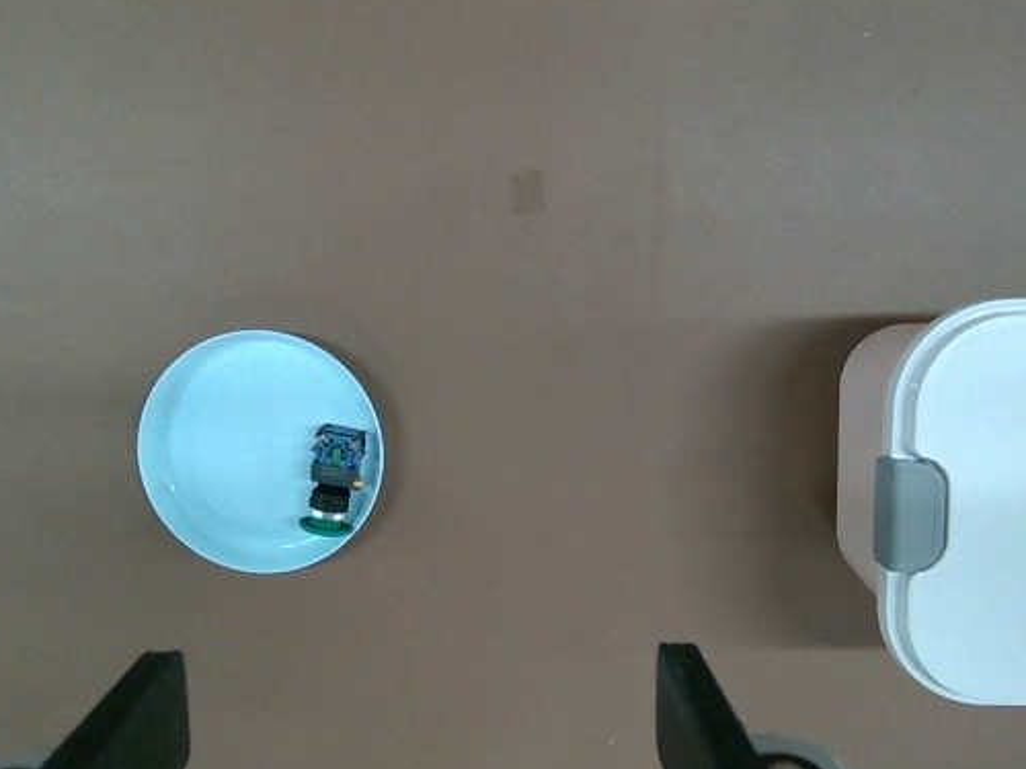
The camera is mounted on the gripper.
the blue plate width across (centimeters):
18.5
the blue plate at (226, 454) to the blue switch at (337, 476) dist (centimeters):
9.6
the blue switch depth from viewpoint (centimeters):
57.6
